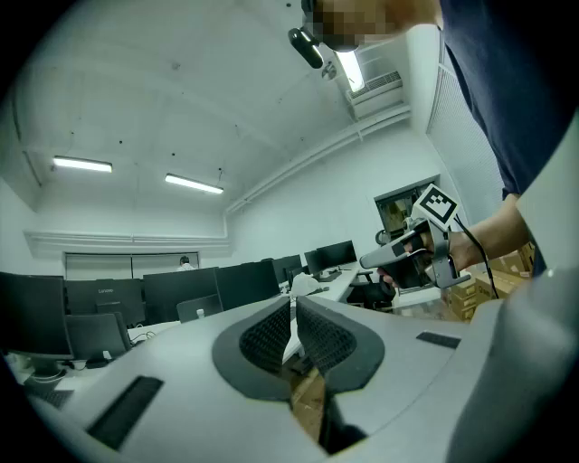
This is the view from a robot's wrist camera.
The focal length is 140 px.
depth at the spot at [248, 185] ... 3.625 metres
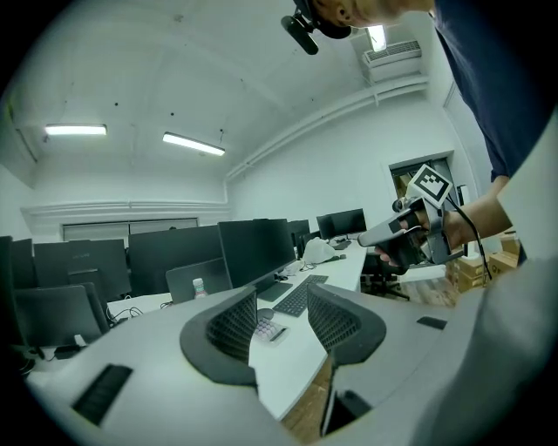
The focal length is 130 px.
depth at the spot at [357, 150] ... 1.856 metres
